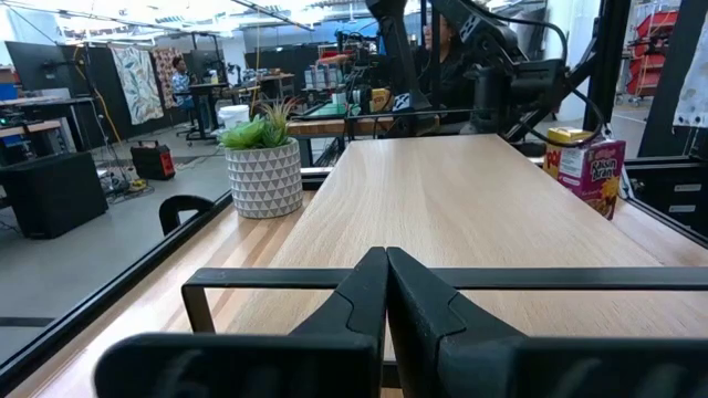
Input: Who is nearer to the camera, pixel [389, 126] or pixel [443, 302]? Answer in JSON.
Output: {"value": "pixel [443, 302]"}
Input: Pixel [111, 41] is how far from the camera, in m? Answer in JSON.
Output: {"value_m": 4.49}
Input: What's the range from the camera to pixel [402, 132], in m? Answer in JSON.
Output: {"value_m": 0.72}
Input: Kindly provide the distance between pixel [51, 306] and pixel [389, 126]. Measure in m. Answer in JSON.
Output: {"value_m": 2.36}
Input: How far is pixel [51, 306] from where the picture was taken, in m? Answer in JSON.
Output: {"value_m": 2.04}
